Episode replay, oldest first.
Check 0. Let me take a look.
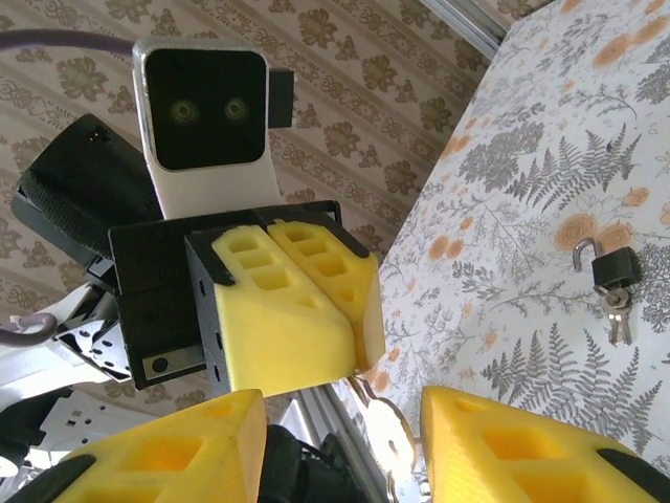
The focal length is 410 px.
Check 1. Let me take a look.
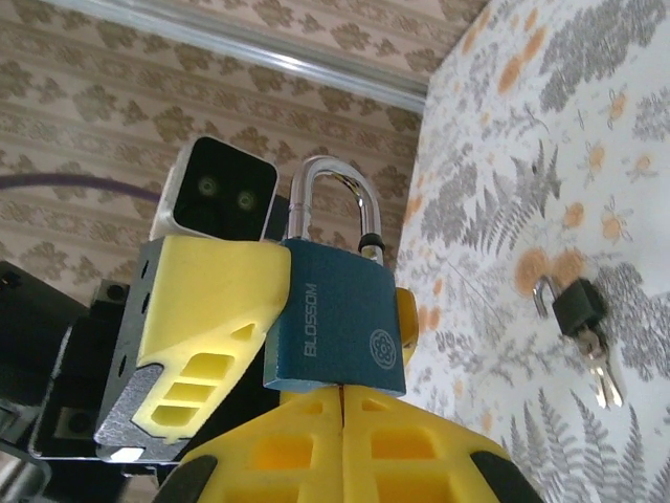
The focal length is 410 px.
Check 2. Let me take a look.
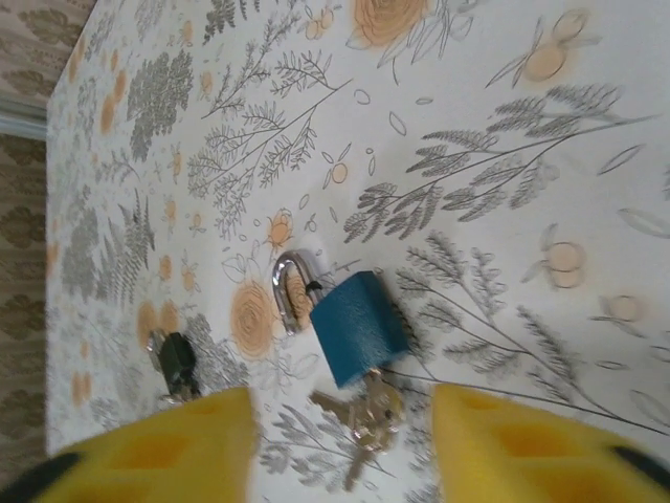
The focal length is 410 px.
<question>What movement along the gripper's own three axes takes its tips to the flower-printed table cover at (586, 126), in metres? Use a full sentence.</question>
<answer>In the end effector's own frame, reaching the flower-printed table cover at (586, 126) takes a move of 0.071 m to the right, 0.055 m up and 0.051 m forward.</answer>
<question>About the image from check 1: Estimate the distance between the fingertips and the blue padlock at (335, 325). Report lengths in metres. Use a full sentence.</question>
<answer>The blue padlock at (335, 325) is located 0.019 m from the end effector's fingertips.</answer>
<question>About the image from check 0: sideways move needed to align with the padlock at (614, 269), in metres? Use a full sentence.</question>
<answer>The side-to-side move that centers the gripper on the padlock at (614, 269) is 0.219 m to the right.</answer>
